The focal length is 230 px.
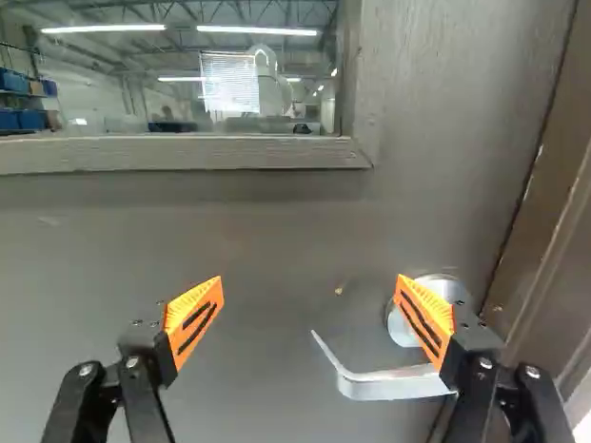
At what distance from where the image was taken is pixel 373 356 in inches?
9.07

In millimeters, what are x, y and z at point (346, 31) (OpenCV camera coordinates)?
(32, -118, 143)

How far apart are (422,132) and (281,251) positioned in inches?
5.43

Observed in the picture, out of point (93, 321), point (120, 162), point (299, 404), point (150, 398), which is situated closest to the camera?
point (150, 398)

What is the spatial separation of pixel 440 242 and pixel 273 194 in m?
0.149

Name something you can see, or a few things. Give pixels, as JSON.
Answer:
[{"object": "round mount", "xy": [403, 327]}]

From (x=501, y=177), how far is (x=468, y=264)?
0.262 ft

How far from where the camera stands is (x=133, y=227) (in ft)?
0.564

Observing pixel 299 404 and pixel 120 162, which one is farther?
pixel 299 404

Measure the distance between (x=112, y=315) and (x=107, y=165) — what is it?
0.128 metres

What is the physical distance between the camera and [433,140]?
16.4 cm

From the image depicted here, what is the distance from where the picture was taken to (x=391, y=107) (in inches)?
6.12

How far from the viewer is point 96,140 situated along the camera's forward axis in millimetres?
146

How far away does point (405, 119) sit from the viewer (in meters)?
0.159

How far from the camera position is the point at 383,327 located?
219mm

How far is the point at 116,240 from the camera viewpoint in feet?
0.572

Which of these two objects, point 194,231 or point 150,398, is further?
point 194,231

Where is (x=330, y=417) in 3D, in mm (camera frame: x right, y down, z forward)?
(42, 235, 259)
